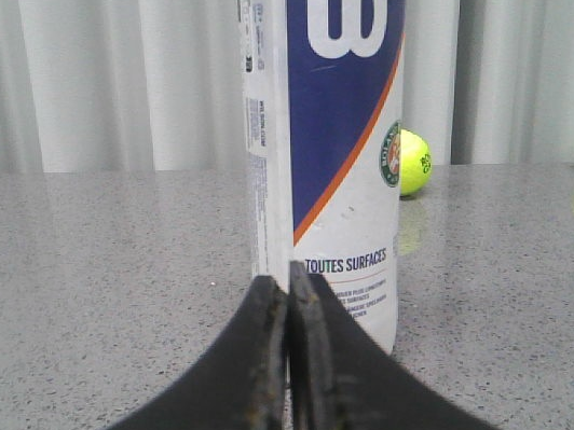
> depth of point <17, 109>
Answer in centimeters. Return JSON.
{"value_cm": 66.9}
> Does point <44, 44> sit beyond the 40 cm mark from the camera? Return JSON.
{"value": true}
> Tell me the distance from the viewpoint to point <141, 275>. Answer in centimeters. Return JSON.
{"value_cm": 39.4}
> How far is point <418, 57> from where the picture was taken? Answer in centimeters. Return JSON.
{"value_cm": 63.0}
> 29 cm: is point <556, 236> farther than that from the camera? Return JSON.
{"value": true}
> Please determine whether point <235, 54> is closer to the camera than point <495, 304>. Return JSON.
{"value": false}
